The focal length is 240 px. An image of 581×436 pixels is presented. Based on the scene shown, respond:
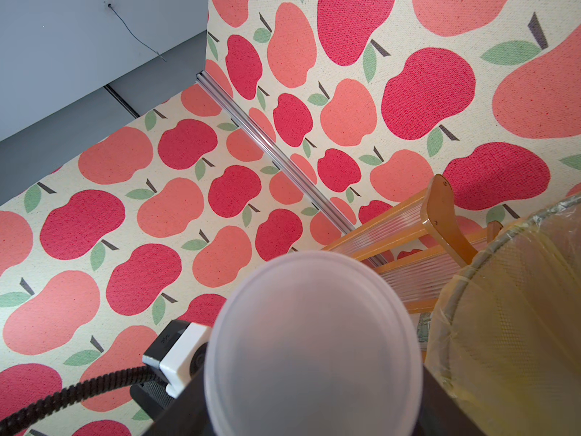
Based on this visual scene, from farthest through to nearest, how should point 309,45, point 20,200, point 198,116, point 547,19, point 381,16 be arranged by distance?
point 198,116 > point 20,200 > point 309,45 > point 381,16 > point 547,19

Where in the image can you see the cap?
(313,339)

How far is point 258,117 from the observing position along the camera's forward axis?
0.868 m

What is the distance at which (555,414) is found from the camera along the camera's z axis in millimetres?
201

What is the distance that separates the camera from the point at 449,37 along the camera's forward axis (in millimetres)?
363

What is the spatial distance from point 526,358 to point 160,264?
79.1cm

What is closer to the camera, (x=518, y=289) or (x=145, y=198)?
(x=518, y=289)

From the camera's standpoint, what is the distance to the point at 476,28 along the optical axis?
0.334 metres

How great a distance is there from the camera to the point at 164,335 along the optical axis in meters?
0.163

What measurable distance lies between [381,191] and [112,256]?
76.8 cm

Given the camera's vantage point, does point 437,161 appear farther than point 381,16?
Yes

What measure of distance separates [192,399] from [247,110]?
0.919m

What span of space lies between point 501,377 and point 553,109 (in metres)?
0.373

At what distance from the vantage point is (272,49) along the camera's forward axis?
2.068 feet

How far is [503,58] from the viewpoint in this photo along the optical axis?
0.334 m

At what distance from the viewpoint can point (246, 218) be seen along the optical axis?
0.843 m

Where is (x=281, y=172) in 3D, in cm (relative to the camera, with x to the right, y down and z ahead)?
(-3.0, -16.4, 92.0)

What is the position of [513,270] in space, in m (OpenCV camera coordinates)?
(0.220, 0.048, 0.223)
